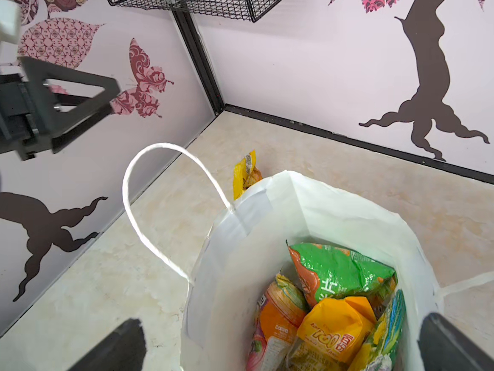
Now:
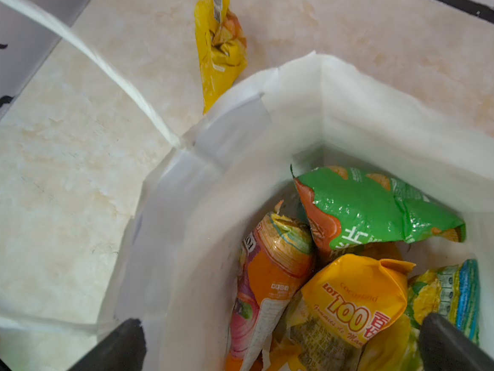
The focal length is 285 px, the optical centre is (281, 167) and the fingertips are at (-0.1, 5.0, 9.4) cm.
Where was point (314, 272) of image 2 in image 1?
[304, 316]
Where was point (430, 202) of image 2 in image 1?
[375, 262]
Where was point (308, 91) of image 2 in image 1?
[289, 189]
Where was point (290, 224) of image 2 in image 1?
[287, 281]
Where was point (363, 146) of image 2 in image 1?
[330, 229]
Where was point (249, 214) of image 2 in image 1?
[262, 279]
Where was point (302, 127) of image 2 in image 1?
[291, 214]
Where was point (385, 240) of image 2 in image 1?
[349, 289]
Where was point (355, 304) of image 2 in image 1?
[331, 334]
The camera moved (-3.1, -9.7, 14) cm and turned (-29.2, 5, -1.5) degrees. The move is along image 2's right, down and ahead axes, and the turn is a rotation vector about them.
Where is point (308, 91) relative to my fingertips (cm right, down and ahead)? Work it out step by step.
Match in image 1: (289, 189)
Lens distortion: small, but non-square pixels can throw off triangulation
Depth by eye ≈ 14.7 cm
Right of the camera ≈ 1.4 cm
Down from the camera ≈ -3.7 cm
From the fingertips = (right, down, depth) − fingertips = (1.4, -3.7, 14.7) − (-0.1, 5.0, 9.4) = (1.5, -8.7, 5.3) cm
Would closing now pinch that exact spot? no
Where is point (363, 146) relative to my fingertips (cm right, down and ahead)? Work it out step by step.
Match in image 1: (330, 229)
Lens distortion: small, but non-square pixels can throw off triangulation
Depth by eye ≈ 19.7 cm
Right of the camera = (x − centre x) × depth / focal length = (363 − 281) × 19.7 / 285 = 5.7 cm
Down from the camera = (y − centre y) × depth / focal length = (146 − 167) × 19.7 / 285 = -1.5 cm
From the fingertips = (right, down, depth) − fingertips = (5.7, -1.5, 19.7) − (-0.1, 5.0, 9.4) = (5.8, -6.5, 10.3) cm
Would closing now pinch that exact spot? no
